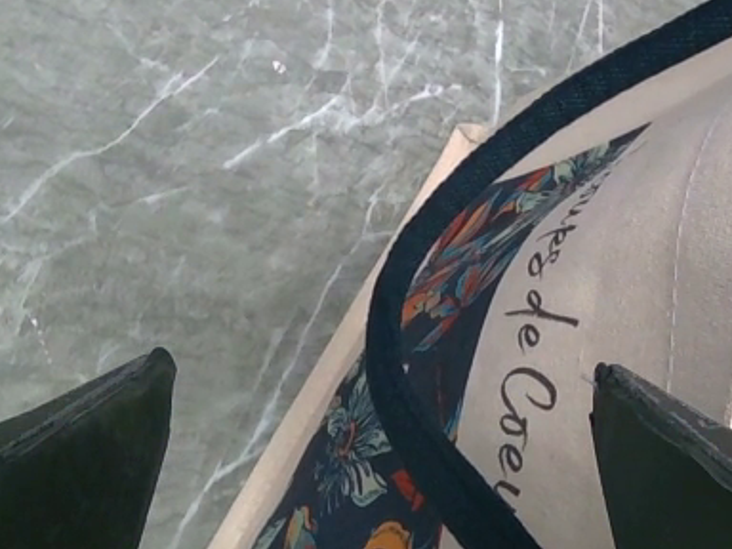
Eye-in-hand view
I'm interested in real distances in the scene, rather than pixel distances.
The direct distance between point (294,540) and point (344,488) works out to 0.037 meters.
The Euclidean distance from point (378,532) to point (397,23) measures 0.311 meters.
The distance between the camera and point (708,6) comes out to 0.224 meters.
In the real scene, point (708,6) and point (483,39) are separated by 0.268 meters, point to point.
